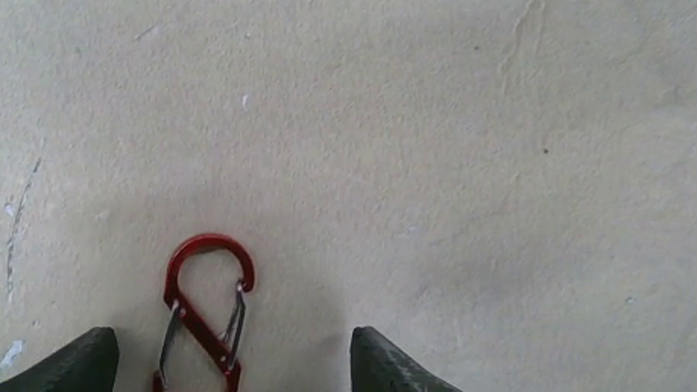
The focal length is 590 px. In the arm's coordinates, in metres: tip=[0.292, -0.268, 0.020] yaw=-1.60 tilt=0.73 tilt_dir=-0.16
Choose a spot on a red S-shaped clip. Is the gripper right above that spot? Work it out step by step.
Red S-shaped clip: at (204, 330)
Spot straight below the gripper: (229, 333)
Gap right in the image ~ -0.006 m
Gap up in the image ~ 0.002 m
Image right, in the arm's axes = (cos(yaw), sin(yaw)) = (cos(-1.60), sin(-1.60)) = (-0.029, -1.000)
Image up, in the arm's axes = (-sin(yaw), cos(yaw)) = (1.000, -0.029)
Move = gap right * image right + gap up * image up = -0.006 * (-0.029, -1.000) + 0.002 * (1.000, -0.029) = (0.002, 0.006) m
Target = tip + move = (0.292, -0.268) + (0.002, 0.006) = (0.294, -0.262) m
Distance to move = sqrt(0.002**2 + 0.006**2) = 0.006 m
Lined up (within 0.02 m)? 0.006 < 0.02, so yes
